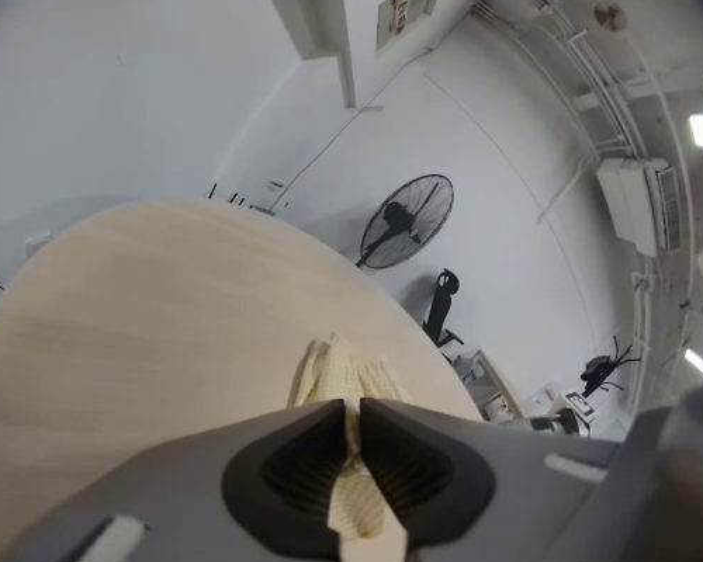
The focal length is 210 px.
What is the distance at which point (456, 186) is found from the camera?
5.149 ft

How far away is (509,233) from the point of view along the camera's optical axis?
65.50 inches

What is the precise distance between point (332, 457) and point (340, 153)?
70.65 inches

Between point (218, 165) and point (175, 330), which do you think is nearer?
point (175, 330)

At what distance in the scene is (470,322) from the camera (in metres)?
1.968

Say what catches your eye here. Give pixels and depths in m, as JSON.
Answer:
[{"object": "standing fan", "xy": [404, 219], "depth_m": 1.330}]

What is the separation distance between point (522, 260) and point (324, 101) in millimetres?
2105

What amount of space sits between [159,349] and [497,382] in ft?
7.755

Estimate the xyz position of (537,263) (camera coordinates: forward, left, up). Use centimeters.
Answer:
(172.7, -185.9, 20.6)

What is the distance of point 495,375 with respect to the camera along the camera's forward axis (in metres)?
1.730

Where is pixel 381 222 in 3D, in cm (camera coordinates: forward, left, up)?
(122.3, -17.7, 34.5)

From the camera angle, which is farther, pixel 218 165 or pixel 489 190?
pixel 489 190

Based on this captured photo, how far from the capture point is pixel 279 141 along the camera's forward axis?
105.9cm

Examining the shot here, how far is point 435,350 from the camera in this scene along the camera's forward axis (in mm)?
722

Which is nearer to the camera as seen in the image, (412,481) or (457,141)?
(412,481)

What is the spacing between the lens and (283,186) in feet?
4.736

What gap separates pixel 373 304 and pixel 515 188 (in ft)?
6.155

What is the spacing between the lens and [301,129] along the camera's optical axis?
1.128 metres
